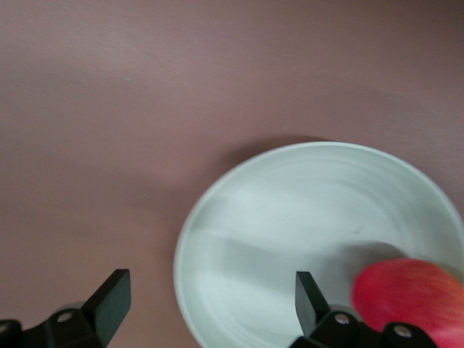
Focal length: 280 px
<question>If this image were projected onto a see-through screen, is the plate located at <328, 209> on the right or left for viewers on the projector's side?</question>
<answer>right</answer>
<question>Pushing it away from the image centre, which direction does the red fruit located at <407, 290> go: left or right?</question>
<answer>right</answer>
